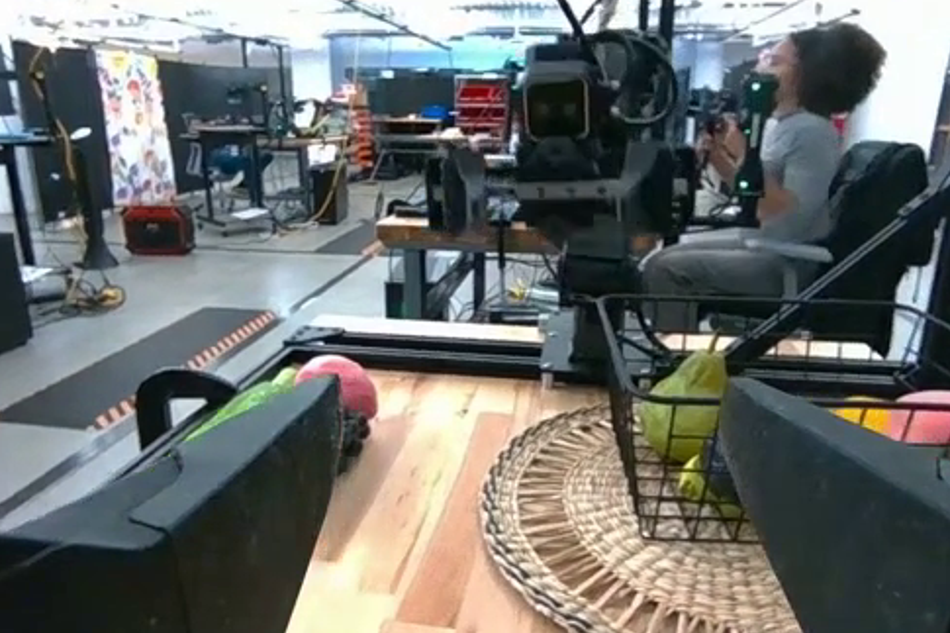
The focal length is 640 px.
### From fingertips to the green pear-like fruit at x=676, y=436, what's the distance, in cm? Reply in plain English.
Distance from the claw tips to the green pear-like fruit at x=676, y=436 is estimated at 40.8 centimetres.

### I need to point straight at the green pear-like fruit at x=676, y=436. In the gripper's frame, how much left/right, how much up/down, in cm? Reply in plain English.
The sideways and vertical offset from the gripper's axis to the green pear-like fruit at x=676, y=436 is 13.3 centimetres right and 21.0 centimetres down.

